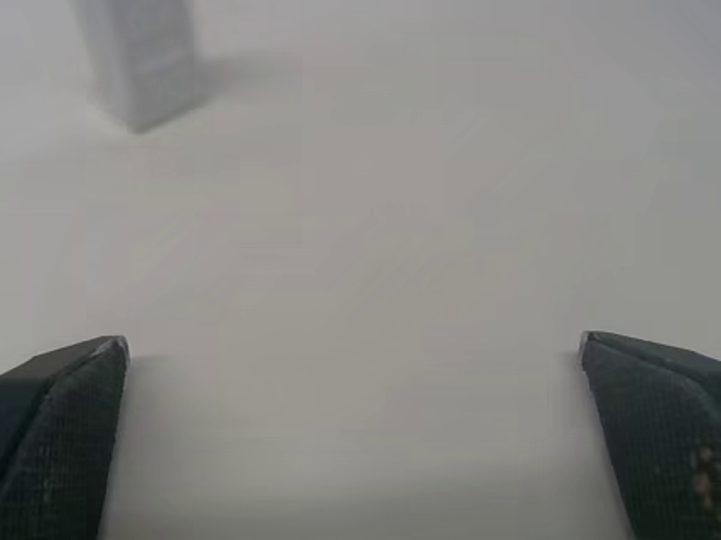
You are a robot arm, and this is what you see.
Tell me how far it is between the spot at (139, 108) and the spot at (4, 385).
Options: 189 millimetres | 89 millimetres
89 millimetres
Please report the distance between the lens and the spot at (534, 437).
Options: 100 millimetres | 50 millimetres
100 millimetres
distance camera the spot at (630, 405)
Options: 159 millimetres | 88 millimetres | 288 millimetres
88 millimetres
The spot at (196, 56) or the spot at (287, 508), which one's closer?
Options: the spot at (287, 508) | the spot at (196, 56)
the spot at (287, 508)
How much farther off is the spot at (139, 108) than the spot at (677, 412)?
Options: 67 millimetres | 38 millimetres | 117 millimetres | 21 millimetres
67 millimetres
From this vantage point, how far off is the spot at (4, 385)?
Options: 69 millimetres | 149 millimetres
69 millimetres
